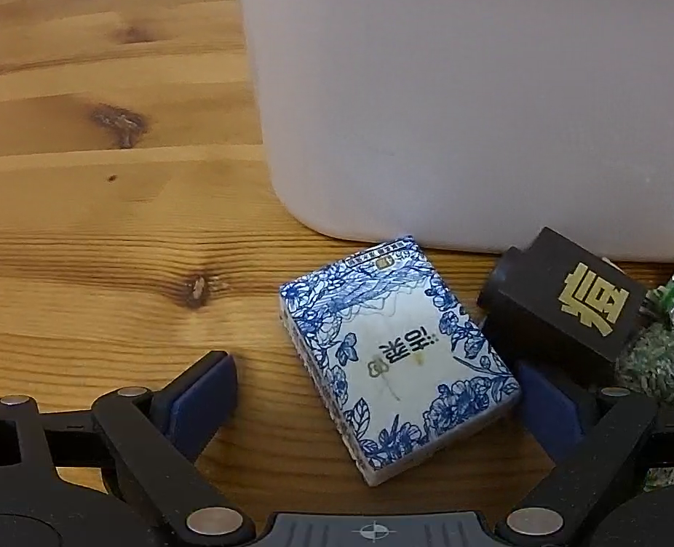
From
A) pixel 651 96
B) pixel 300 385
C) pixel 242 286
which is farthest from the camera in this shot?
pixel 242 286

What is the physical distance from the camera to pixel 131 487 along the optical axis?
7.7 centimetres

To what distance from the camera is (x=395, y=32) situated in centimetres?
11.0

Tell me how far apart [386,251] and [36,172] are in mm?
168

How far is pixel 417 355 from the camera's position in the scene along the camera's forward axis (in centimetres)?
14.2

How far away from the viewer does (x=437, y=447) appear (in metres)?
0.14

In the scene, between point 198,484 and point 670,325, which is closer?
point 198,484

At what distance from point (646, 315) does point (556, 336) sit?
1.35 inches

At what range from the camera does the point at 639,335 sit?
14.2 centimetres

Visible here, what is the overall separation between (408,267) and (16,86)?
25.7 cm

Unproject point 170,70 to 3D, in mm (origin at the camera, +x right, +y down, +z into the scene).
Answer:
(-89, -105, 264)

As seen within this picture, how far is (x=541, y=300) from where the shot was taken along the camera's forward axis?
14.4 cm

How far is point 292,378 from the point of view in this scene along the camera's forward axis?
0.542 feet

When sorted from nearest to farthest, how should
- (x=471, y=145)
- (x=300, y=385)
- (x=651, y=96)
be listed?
(x=651, y=96)
(x=471, y=145)
(x=300, y=385)

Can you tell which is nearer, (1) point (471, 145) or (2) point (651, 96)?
(2) point (651, 96)

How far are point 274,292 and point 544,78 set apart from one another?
0.365 ft

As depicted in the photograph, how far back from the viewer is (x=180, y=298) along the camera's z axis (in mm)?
182

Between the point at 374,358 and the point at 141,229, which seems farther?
the point at 141,229

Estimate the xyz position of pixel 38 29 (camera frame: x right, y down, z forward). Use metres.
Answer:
(-0.209, -0.162, 0.306)

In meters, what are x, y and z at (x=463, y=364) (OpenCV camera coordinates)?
(0.033, 0.024, 0.141)

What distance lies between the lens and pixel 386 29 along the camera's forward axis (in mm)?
110

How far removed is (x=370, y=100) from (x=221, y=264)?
0.09 metres

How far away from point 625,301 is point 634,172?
38 mm
